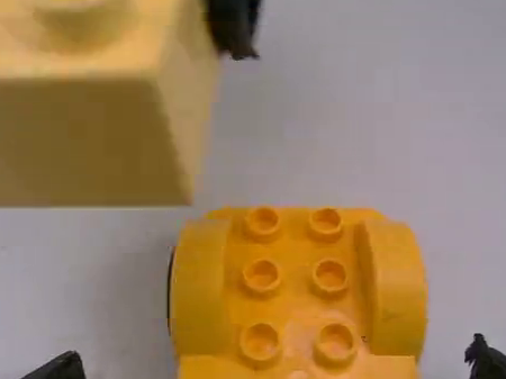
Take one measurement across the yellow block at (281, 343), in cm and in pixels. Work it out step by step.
True span ≈ 5.3 cm
Edge pixels: (174, 343), (422, 343)
Apparent span = 422 − 174 = 248 px
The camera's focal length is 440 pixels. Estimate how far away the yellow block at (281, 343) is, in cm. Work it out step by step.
Distance from the camera = focal length × true span ÷ apparent span = 440 × 5.3 ÷ 248 = 9.4 cm
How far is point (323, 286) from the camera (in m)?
0.101
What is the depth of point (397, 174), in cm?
16.0
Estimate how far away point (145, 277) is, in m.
0.132
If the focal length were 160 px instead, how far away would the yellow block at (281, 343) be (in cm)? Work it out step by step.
Distance from the camera = focal length × true span ÷ apparent span = 160 × 5.3 ÷ 248 = 3.4 cm
